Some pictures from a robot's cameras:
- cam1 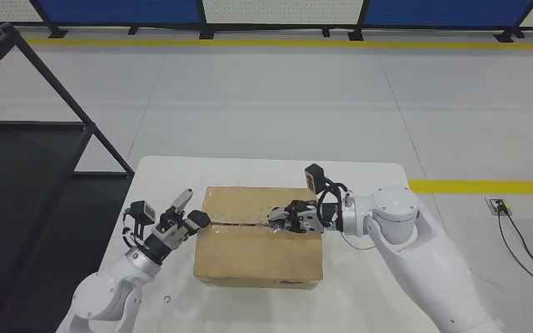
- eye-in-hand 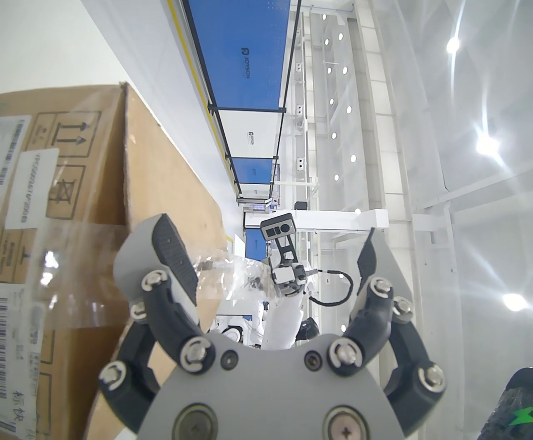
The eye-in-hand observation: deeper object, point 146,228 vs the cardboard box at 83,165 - The cardboard box at 83,165
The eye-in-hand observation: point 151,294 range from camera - 7 centimeters
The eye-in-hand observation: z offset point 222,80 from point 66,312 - 236 centimeters
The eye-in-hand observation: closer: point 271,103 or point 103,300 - Point 103,300
